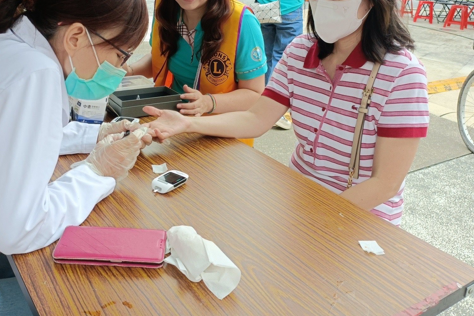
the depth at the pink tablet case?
895 millimetres
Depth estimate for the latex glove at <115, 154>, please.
1095 millimetres
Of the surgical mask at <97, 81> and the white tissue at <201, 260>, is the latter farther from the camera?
Nope
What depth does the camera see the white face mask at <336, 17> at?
1207 millimetres
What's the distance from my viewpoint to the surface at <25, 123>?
831 millimetres
